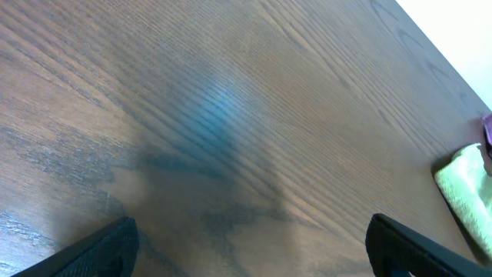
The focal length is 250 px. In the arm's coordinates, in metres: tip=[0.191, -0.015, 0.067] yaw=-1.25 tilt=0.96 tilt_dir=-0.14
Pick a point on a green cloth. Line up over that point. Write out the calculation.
Green cloth: pixel (463, 181)
Spot straight below the gripper: (178, 230)
Gap right in the picture ≈ 0.409 m
Gap up in the picture ≈ 0.075 m
Picture right, in the arm's axes = (cos(yaw), sin(yaw)) = (cos(-1.25), sin(-1.25)) = (0.315, -0.949)
Picture up, in the arm's axes = (-sin(yaw), cos(yaw)) = (0.949, 0.315)
Move = gap right · picture right + gap up · picture up = 0.409 · (0.315, -0.949) + 0.075 · (0.949, 0.315) = (0.200, -0.365) m
New position = tip + move = (0.191, -0.015) + (0.200, -0.365) = (0.391, -0.380) m
Distance to move = √(0.200² + (-0.365)²) = 0.416 m
Lined up before moving (within 0.02 m)? 0.416 ≥ 0.02, so no
